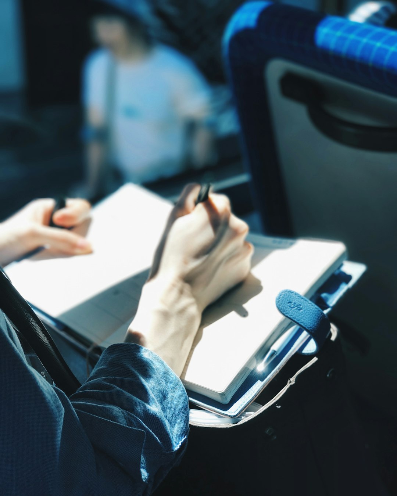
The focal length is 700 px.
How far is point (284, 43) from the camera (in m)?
0.569
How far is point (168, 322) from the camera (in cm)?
51.1
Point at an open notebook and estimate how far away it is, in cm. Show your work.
Pixel: (125, 273)
Endpoints: (9, 266), (309, 296)
Apparent span = sqrt((309 - 9)**2 + (296 - 266)**2) = 301 px
Actual span ~ 25.0 cm
Depth = focal length * actual span / apparent span = 700 * 25.0 / 301 = 58.1 cm
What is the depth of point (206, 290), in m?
0.541
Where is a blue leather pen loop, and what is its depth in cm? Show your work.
Pixel: (304, 318)
Endpoints: (283, 290), (323, 343)
Apparent span = sqrt((323 - 283)**2 + (343 - 290)**2) = 66 px
Actual span ~ 4.8 cm
Depth = focal length * actual span / apparent span = 700 * 4.8 / 66 = 50.9 cm
